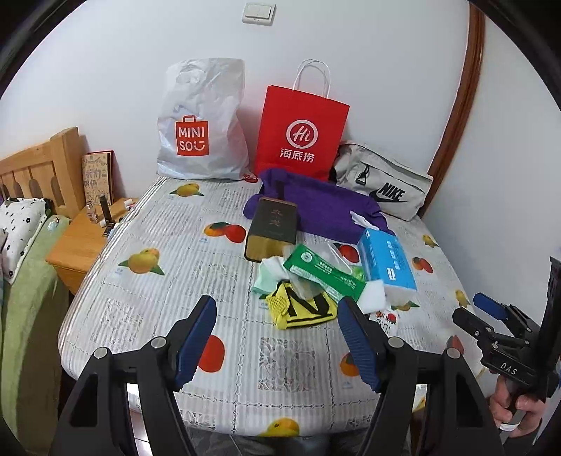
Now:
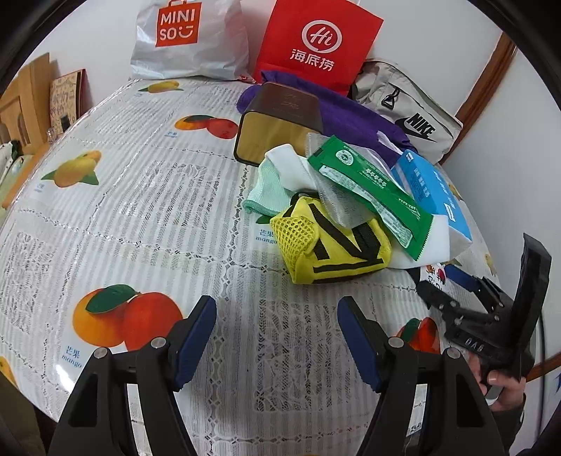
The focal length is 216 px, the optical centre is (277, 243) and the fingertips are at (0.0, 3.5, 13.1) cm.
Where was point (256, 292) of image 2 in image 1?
[259, 334]
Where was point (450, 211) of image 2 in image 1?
[392, 273]
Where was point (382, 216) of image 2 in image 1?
[327, 290]
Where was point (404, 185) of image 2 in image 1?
[363, 256]
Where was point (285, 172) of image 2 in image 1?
[272, 272]
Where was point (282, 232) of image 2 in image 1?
[271, 304]
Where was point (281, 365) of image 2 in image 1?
[271, 367]
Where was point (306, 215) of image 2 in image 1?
[282, 295]
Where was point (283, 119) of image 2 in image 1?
[270, 238]
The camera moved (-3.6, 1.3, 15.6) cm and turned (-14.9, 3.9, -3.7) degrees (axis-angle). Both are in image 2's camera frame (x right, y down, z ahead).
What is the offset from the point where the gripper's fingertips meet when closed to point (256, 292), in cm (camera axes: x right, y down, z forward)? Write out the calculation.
In image 1: (259, 334)
Lens distortion: too large to triangulate
Depth ≈ 14.4 cm
Right of the camera = (x - centre x) · depth / focal length = (256 - 277) · 14.4 / 216 = -1.4 cm
Down from the camera = (y - centre y) · depth / focal length = (292 - 243) · 14.4 / 216 = 3.3 cm
Offset = (right, down, depth) - fingertips = (-1.4, 3.3, 14.4) - (0.0, 3.5, 13.1) = (-1.4, -0.2, 1.3) cm
Between the fingers? maybe
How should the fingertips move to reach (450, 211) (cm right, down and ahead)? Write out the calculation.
In image 1: (392, 273)
Lens distortion: too large to triangulate
Depth ≈ 20.3 cm
Right of the camera ≈ 21.7 cm
Down from the camera ≈ -4.1 cm
Offset = (right, down, depth) - fingertips = (21.7, -4.1, 20.3) - (0.0, 3.5, 13.1) = (21.7, -7.6, 7.2) cm
Between the fingers? no
